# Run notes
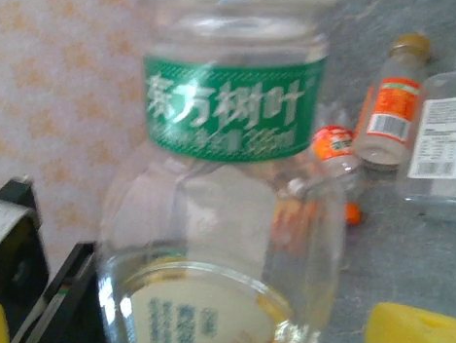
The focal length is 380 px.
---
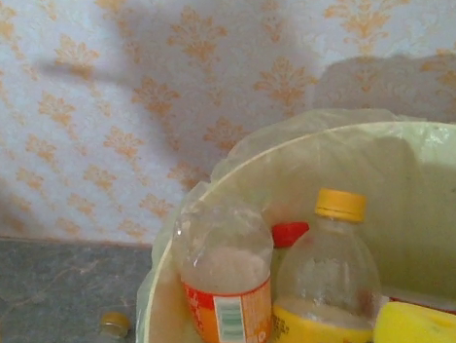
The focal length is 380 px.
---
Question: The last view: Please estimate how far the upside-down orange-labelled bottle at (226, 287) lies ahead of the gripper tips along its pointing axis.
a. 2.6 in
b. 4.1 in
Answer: b

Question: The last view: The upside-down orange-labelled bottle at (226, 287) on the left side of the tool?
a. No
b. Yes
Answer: a

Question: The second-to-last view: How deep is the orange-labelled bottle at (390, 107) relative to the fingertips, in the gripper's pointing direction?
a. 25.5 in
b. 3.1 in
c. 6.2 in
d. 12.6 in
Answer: d

